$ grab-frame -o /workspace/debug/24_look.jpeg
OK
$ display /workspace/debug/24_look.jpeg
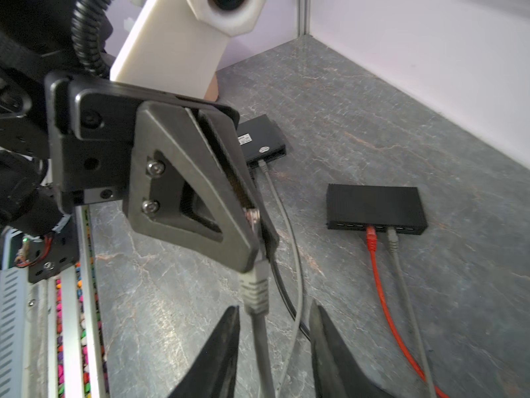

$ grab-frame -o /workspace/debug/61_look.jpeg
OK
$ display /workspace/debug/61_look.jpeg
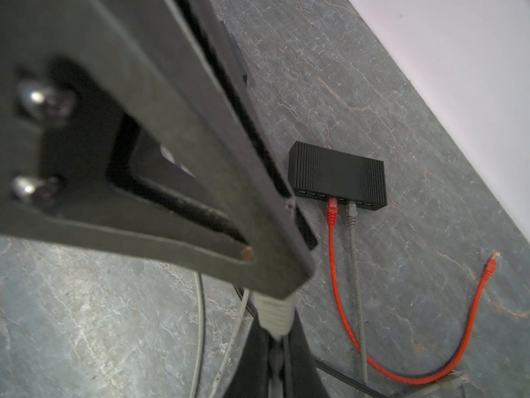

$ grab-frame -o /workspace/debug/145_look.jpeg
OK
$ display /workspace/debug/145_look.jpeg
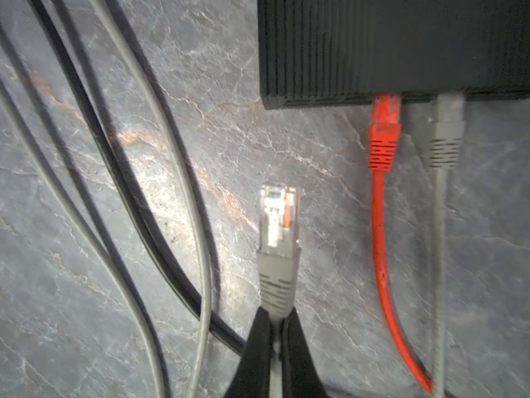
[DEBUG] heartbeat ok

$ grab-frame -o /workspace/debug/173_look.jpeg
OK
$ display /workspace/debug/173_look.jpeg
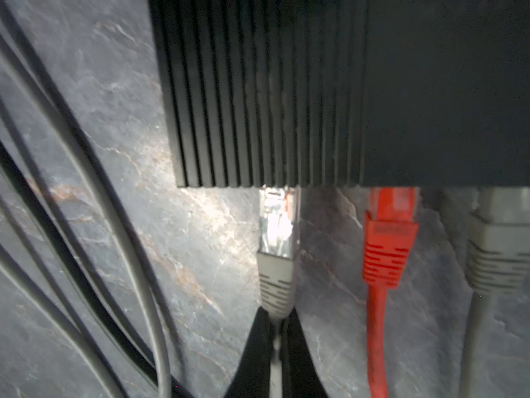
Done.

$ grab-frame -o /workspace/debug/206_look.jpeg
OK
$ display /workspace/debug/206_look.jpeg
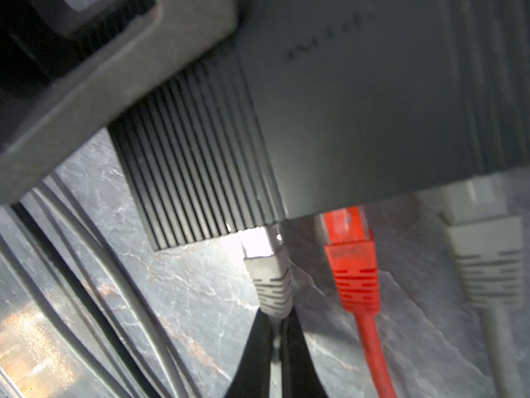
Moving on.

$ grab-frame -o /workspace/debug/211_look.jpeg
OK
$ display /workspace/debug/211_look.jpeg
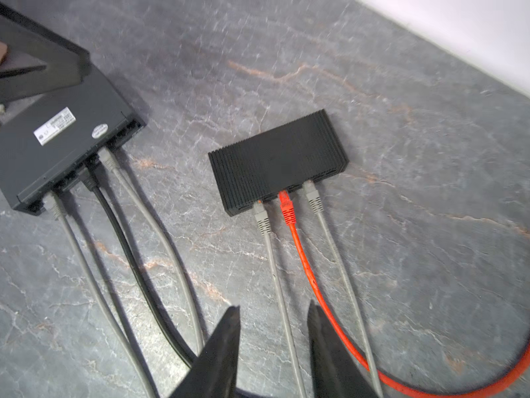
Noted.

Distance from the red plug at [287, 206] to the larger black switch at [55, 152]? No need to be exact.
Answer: 27 cm
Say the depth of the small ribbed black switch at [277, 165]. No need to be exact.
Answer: 24 cm
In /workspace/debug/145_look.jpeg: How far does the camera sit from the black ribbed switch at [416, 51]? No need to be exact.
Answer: 9 cm
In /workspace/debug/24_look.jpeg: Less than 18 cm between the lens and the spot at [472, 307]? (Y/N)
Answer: N
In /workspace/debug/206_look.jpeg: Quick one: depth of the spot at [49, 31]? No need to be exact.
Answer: 7 cm
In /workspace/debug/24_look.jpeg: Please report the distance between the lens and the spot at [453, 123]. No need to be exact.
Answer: 44 cm
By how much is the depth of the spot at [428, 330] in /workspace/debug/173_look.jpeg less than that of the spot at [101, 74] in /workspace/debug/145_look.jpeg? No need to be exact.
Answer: 5 cm
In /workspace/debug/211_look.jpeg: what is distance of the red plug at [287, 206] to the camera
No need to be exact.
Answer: 23 cm
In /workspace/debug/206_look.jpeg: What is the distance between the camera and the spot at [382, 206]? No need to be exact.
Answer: 7 cm
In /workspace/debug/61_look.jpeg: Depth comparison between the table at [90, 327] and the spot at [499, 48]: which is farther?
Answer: The spot at [499, 48]
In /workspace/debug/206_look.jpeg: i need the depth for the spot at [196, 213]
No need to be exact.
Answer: 6 cm
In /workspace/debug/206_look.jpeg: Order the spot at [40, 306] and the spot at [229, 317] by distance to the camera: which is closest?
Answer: The spot at [229, 317]
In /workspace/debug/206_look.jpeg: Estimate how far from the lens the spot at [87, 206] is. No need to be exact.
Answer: 14 cm
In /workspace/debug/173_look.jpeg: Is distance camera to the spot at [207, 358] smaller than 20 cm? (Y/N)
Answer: Y
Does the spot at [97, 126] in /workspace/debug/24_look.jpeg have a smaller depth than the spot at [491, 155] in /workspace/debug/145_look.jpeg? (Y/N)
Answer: Y
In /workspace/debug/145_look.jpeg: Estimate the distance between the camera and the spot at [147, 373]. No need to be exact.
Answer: 17 cm
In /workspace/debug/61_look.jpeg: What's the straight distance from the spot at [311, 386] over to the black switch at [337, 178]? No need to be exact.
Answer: 27 cm
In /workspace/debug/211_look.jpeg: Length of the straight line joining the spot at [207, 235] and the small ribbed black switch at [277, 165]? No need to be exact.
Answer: 11 cm
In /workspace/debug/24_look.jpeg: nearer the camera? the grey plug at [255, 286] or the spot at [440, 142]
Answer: The grey plug at [255, 286]
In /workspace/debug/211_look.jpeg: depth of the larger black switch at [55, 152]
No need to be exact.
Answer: 26 cm
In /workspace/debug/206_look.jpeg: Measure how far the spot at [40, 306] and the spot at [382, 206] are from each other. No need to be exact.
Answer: 23 cm
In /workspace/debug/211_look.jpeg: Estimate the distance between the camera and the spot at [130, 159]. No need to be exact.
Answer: 28 cm
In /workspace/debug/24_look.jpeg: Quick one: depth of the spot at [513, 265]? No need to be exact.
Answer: 30 cm
